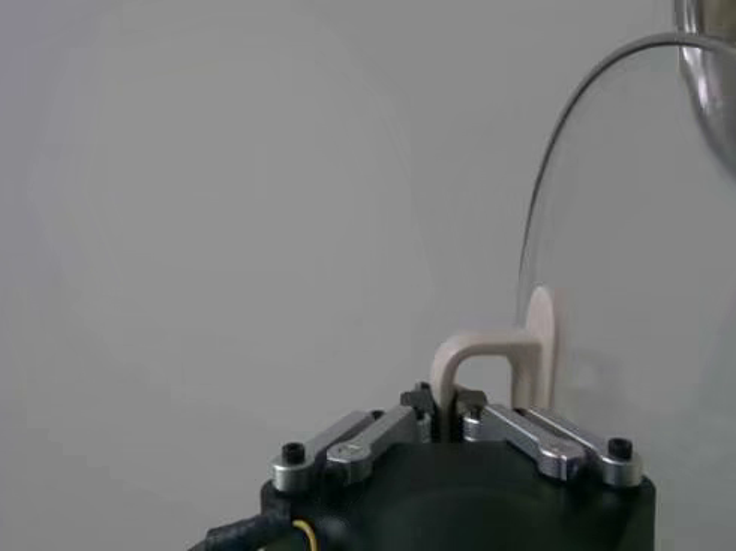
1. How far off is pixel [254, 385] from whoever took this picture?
67.1 centimeters.
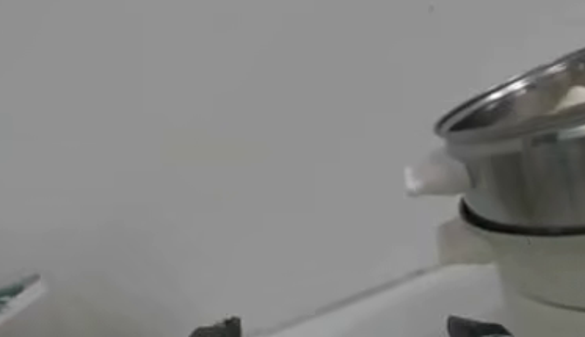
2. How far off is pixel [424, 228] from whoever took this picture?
70.4 centimeters.
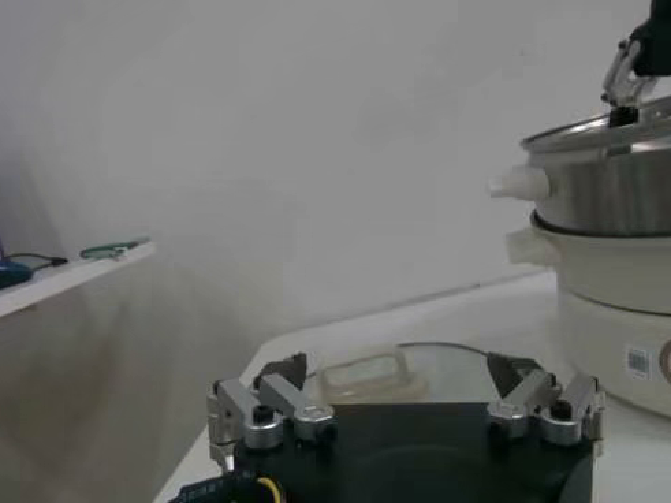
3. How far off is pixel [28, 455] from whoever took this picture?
91.6 centimeters.
